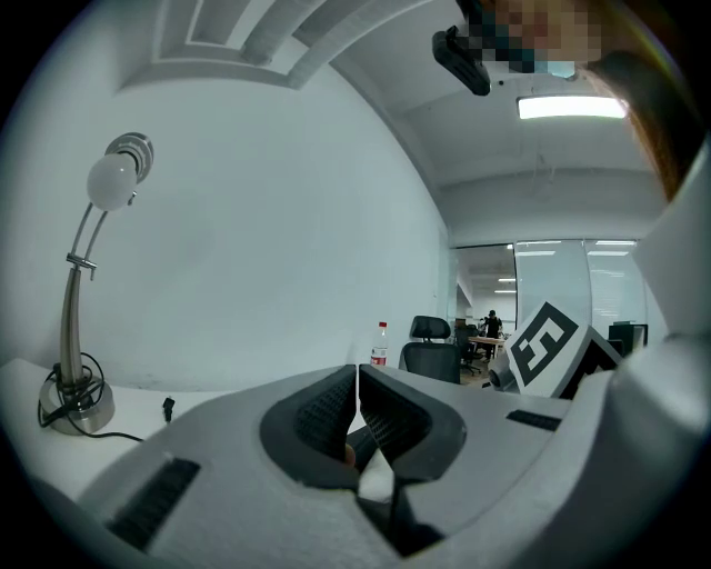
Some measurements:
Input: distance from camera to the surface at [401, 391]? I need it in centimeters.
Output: approx. 6.8 cm
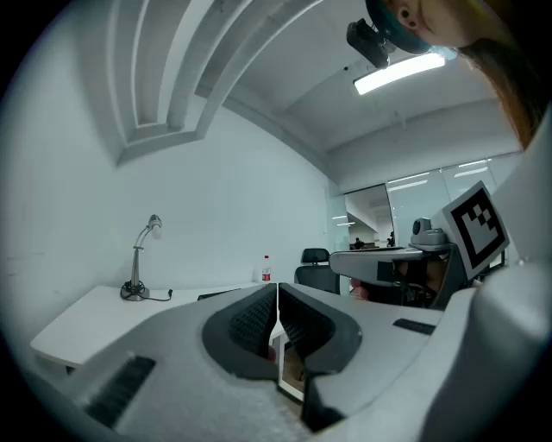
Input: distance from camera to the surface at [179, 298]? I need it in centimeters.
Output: approx. 52.3 cm
